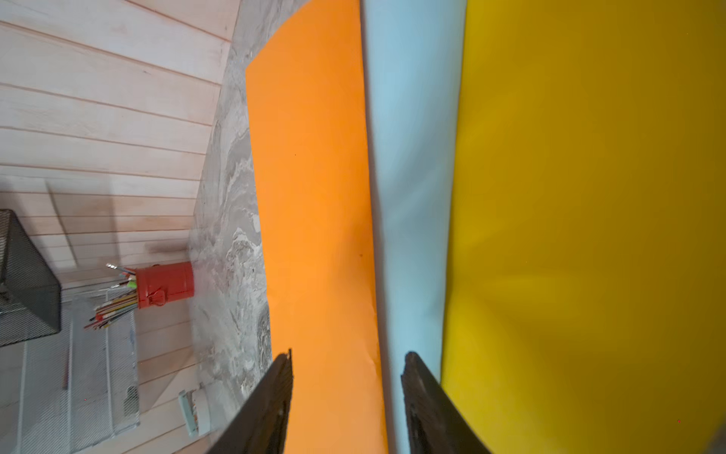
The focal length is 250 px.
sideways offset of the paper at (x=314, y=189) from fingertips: Left by 1 in.
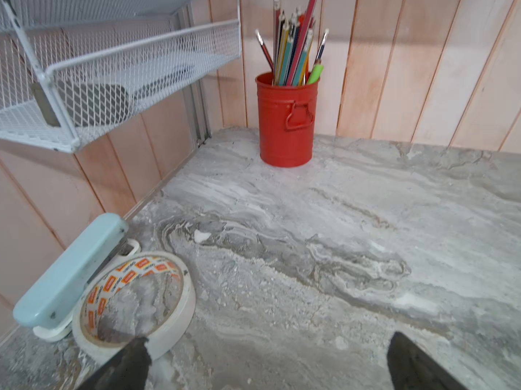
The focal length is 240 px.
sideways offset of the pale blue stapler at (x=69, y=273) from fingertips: Left by 7 in.
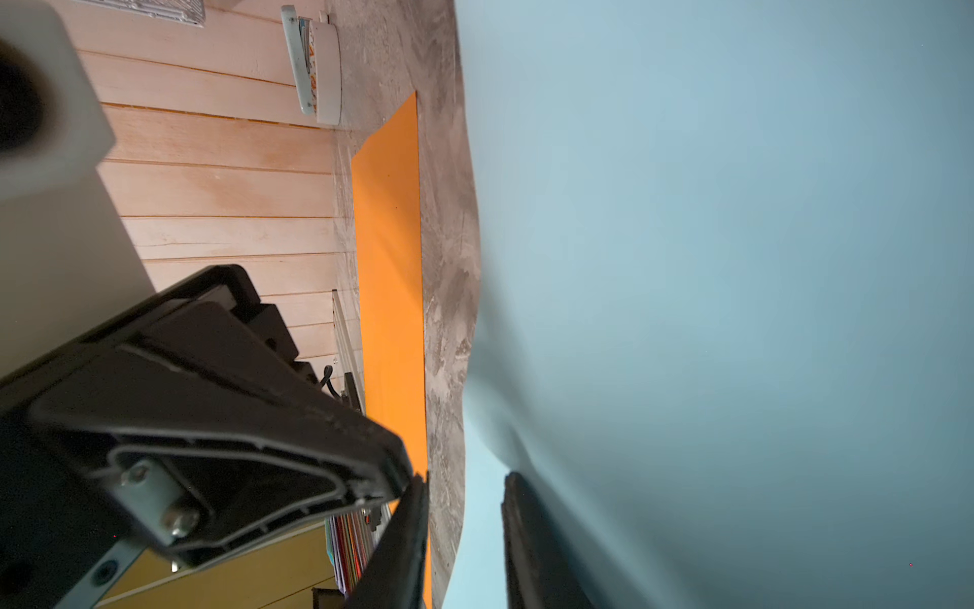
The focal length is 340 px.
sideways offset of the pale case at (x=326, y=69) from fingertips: Left by 6 in.
